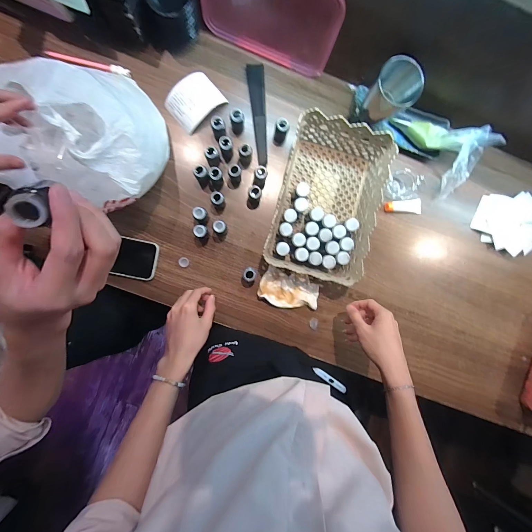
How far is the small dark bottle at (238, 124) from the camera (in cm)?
54.3
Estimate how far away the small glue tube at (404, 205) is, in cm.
58.9
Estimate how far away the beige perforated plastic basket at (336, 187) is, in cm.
54.4
